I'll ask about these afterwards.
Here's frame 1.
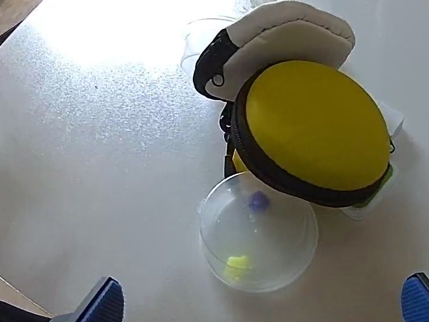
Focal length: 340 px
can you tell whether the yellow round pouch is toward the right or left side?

Right

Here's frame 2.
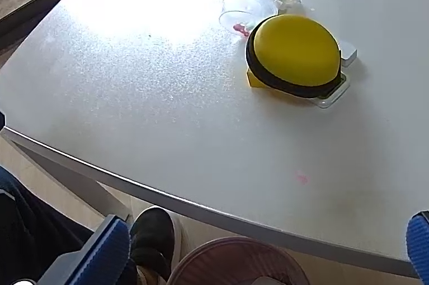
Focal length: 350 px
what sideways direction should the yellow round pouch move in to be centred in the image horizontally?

Left

